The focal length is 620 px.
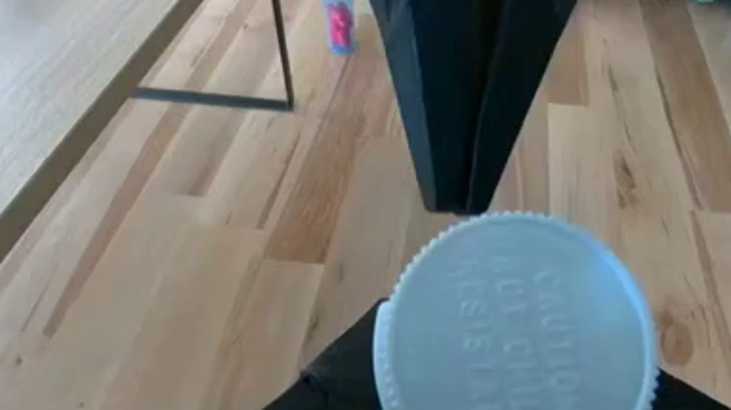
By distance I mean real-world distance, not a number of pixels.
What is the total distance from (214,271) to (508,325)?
0.327 metres

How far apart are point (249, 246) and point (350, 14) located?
22.8cm

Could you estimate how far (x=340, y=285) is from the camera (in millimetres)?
357

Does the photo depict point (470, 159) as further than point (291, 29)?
No

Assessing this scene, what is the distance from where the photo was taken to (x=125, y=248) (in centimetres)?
38.8

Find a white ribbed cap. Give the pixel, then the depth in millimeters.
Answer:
[516, 349], 60 millimeters

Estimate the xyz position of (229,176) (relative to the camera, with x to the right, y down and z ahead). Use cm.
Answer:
(-9.0, -1.9, 42.8)

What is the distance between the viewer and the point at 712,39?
0.520 m

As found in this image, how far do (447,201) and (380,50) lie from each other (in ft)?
1.409

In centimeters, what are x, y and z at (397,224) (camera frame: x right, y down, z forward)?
(2.1, 1.2, 38.8)

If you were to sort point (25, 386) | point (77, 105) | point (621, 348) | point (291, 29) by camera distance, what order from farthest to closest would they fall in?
point (291, 29) > point (25, 386) > point (77, 105) > point (621, 348)

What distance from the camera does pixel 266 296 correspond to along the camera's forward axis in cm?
35.5

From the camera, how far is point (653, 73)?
487mm

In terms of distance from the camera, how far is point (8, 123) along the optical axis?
0.236 metres

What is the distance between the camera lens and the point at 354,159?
43.3cm

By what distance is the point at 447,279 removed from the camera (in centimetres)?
6.3

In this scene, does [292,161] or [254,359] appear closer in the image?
[254,359]

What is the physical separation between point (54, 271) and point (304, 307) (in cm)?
15.2
